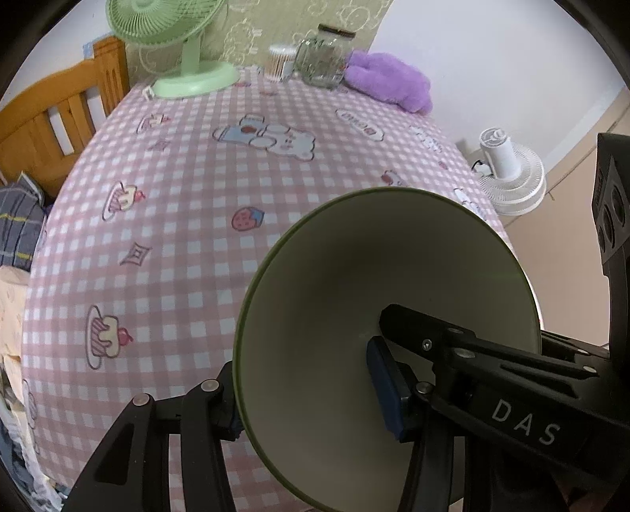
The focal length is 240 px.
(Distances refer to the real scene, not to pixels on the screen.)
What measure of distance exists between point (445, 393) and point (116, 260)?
0.818 feet

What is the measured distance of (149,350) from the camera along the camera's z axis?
5.72 inches

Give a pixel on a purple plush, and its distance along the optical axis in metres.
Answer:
(390, 84), 0.414 metres

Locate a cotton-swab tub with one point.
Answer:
(280, 62)

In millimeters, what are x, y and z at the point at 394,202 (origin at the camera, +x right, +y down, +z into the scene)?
(33, -23, 96)

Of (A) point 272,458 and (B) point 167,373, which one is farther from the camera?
(B) point 167,373

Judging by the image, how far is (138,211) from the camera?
0.195 metres

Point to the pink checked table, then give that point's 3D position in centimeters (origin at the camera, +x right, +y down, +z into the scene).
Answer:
(219, 189), at (-9.8, -6.9, 23.0)

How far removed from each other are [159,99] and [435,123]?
1.980 feet

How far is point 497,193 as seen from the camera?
0.577m

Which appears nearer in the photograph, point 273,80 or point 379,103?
point 273,80

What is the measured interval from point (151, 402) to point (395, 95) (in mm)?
604

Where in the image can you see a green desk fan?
(187, 48)

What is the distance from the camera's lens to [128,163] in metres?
0.218

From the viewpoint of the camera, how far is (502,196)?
0.563 metres

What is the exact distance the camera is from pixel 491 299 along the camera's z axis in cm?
9.8

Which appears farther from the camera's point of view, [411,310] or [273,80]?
[273,80]

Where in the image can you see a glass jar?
[322, 58]

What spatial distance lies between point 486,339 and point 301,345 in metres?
0.098

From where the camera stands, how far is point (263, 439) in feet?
0.191

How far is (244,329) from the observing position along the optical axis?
0.067 m

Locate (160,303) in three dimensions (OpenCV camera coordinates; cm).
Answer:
(-12.5, 3.6, 16.5)
